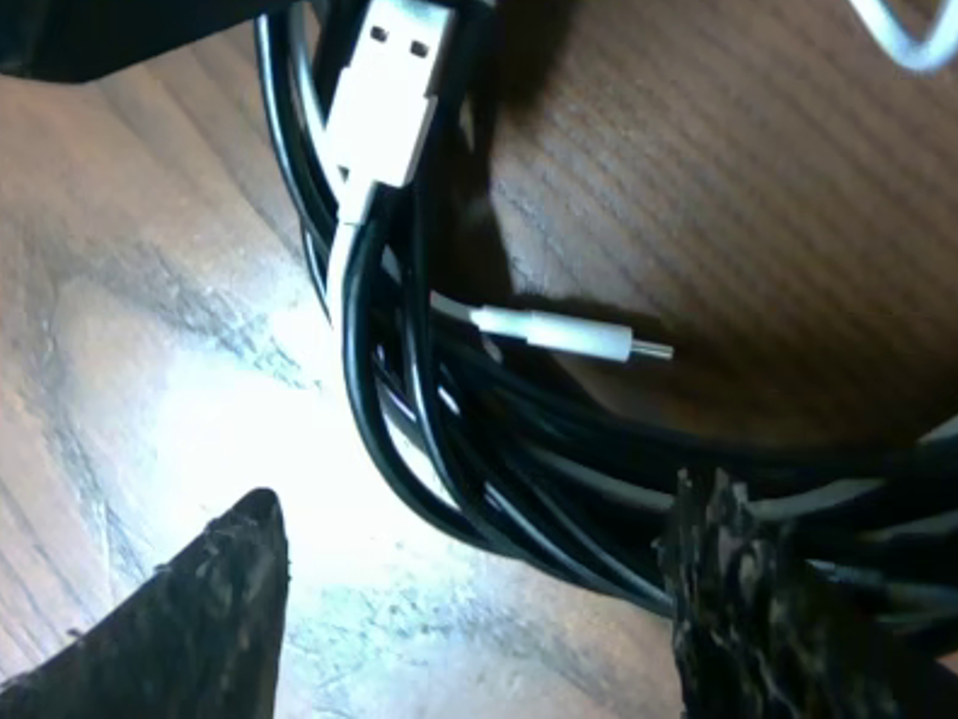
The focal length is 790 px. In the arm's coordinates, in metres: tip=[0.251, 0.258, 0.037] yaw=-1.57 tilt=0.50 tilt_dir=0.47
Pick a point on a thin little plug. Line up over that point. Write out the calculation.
Thin little plug: at (593, 342)
Going straight down, the gripper lands at: (508, 499)
Error right in the image ≈ 0.013 m
Error up in the image ≈ 0.025 m
Image right, in the arm's axes = (cos(yaw), sin(yaw)) = (cos(-1.57), sin(-1.57)) = (0.001, -1.000)
Image up, in the arm's axes = (-sin(yaw), cos(yaw)) = (1.000, 0.001)
Move = error right * image right + error up * image up = 0.013 * (0.001, -1.000) + 0.025 * (1.000, 0.001) = (0.025, -0.013) m
Target = tip + move = (0.251, 0.258) + (0.025, -0.013) = (0.276, 0.245) m
Distance to move = sqrt(0.025^2 + (-0.013)^2) = 0.028 m
Lined up already (within 0.02 m)? 0.028 >= 0.02, so no
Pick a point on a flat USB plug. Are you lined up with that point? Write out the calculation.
Flat USB plug: at (395, 66)
Going straight down, the gripper lands at: (508, 499)
Error right in the image ≈ -0.013 m
Error up in the image ≈ 0.065 m
Image right, in the arm's axes = (cos(yaw), sin(yaw)) = (cos(-1.57), sin(-1.57)) = (0.001, -1.000)
Image up, in the arm's axes = (-sin(yaw), cos(yaw)) = (1.000, 0.001)
Move = error right * image right + error up * image up = -0.013 * (0.001, -1.000) + 0.065 * (1.000, 0.001) = (0.065, 0.013) m
Target = tip + move = (0.251, 0.258) + (0.065, 0.013) = (0.316, 0.271) m
Distance to move = sqrt(0.065^2 + 0.013^2) = 0.066 m
Lined up (within 0.02 m)? 0.066 >= 0.02, so no
